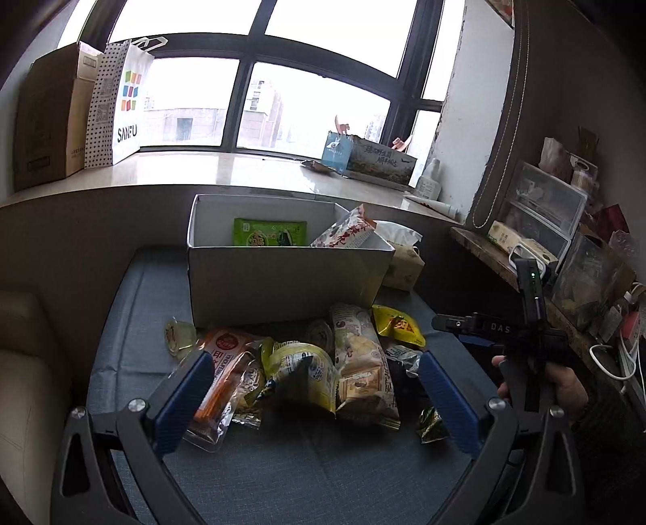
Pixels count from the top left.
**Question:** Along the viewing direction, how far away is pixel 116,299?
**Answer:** 11.6 inches

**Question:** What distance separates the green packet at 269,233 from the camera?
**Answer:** 18.4 inches

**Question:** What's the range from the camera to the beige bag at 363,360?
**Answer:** 10.4 inches

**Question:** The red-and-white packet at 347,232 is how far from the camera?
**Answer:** 16.1 inches

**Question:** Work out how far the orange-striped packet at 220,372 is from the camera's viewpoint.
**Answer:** 8.8 inches

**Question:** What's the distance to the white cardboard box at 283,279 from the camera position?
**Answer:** 12.3 inches

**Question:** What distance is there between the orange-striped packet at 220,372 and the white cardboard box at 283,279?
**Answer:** 5.5 inches

